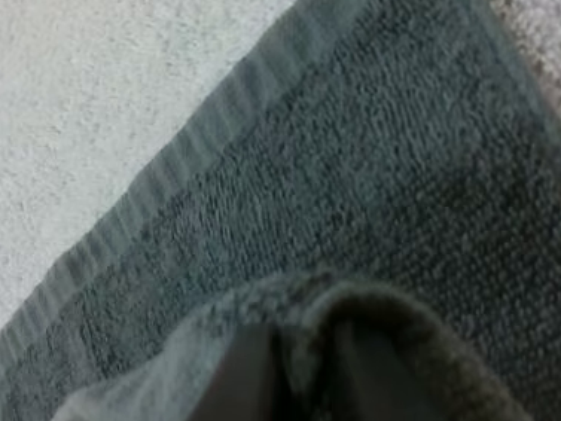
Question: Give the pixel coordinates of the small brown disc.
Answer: No small brown disc in view

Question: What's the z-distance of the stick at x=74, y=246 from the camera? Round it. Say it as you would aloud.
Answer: Not visible

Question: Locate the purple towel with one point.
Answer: Not in view

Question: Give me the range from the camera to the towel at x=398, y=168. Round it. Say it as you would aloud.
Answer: Seventeen centimetres

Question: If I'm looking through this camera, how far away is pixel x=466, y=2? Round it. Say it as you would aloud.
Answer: Sixteen centimetres

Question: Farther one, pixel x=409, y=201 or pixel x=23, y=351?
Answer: Pixel x=23, y=351

